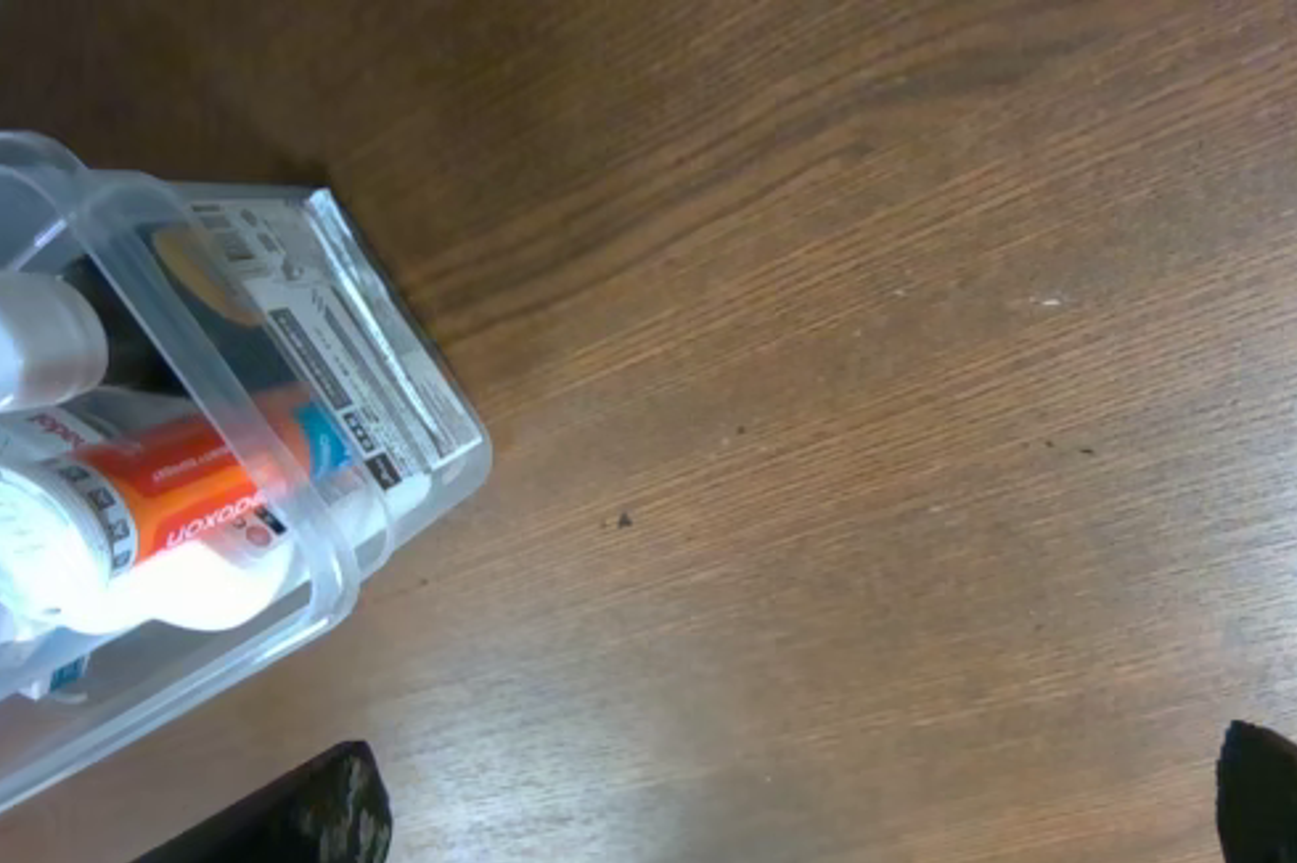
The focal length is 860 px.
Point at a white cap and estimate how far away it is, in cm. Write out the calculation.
Pixel: (19, 356)
Edges: (18, 273), (18, 408)
Span in pixels = 408 - 273 = 135 px
Real span ≈ 3.0 cm
Depth = focal length * real span / span in pixels = 860 * 3.0 / 135 = 19.1 cm
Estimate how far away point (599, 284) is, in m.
0.27
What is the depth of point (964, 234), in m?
0.24
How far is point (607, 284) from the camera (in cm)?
27.1
